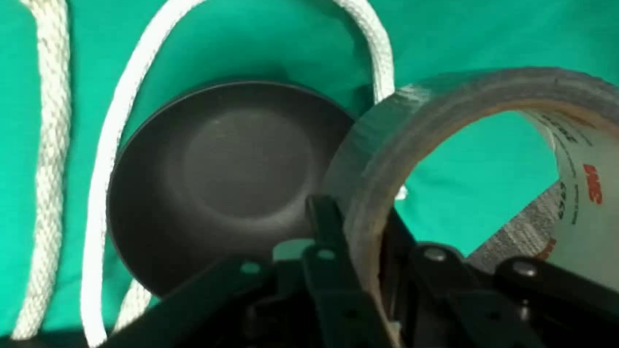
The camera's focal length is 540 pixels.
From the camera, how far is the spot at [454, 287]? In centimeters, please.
Approximately 12.0 centimetres.
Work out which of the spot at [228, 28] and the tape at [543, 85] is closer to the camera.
The tape at [543, 85], I think.
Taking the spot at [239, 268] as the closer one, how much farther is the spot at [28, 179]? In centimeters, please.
24.3 centimetres.
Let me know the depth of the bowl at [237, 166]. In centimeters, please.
The depth is 37.4 centimetres.
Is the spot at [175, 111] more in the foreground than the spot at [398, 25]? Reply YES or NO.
YES
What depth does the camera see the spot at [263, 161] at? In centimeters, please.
I'd estimate 37.6 centimetres.
